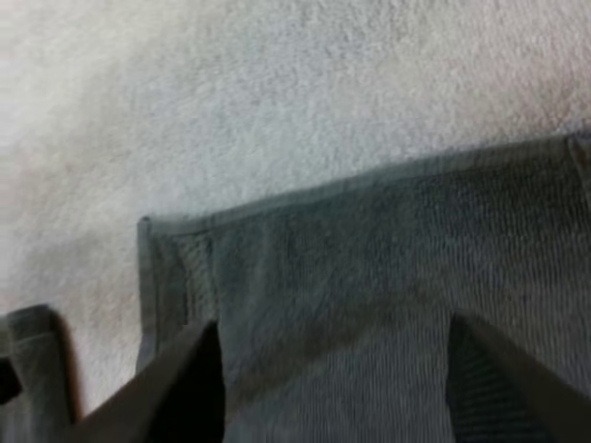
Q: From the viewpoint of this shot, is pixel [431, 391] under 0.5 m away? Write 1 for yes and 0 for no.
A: 1
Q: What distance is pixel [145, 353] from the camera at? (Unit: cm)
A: 37.0 cm
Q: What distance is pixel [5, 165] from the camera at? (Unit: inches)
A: 18.8 in
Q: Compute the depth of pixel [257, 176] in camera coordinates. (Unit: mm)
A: 307 mm
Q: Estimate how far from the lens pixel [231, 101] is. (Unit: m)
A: 0.316 m
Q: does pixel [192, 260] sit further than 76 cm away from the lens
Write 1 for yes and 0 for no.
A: 0
